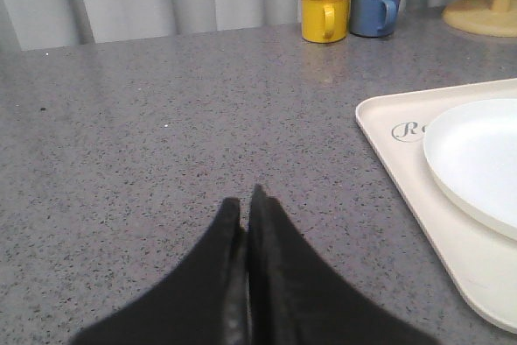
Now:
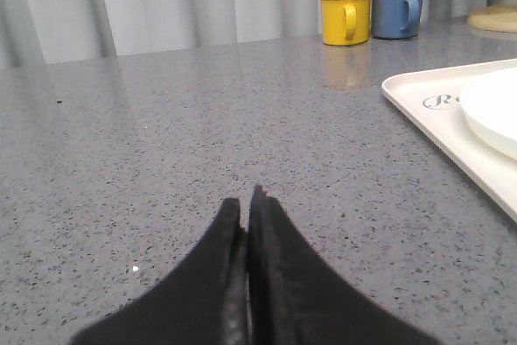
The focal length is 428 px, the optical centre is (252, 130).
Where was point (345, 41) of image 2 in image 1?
[323, 39]
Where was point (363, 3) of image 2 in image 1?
[342, 2]
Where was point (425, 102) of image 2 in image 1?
[394, 132]
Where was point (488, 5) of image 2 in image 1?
out of view
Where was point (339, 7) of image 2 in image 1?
[319, 7]
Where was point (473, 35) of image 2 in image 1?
[446, 35]
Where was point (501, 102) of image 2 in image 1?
[461, 139]
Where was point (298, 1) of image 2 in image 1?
out of view
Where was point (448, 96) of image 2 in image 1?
[415, 124]
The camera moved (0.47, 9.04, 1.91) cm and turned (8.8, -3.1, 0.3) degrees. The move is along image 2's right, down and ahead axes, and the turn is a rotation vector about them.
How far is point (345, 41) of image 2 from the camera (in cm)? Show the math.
Match in image 1: (323, 39)
Lens distortion: small
Corrected for the turn = (323, 39) rotated by (-8.8, 3.1, -0.3) degrees = (345, 105)
Disparity in y = 105 - 41 = 64 px
Pixels from centre = 105 - 130 = -25 px
Depth = (focal length × move down - pixels from centre × move ahead) / disparity = (428 × 9.04 - (-25) × 1.91) / 64 = (3869.12 - (-47.75)) / 64 = 3916.87 / 64 = 61.2 cm
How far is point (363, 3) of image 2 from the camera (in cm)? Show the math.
Match in image 1: (342, 2)
Lens distortion: small
Corrected for the turn = (342, 2) rotated by (-8.8, 3.1, -0.3) degrees = (363, 69)
Disparity in y = 69 - 3 = 66 px
Pixels from centre = 69 - 130 = -61 px
Depth = (focal length × move down - pixels from centre × move ahead) / disparity = (428 × 9.04 - (-61) × 1.91) / 66 = (3869.12 - (-116.51)) / 66 = 3985.63 / 66 = 60.4 cm
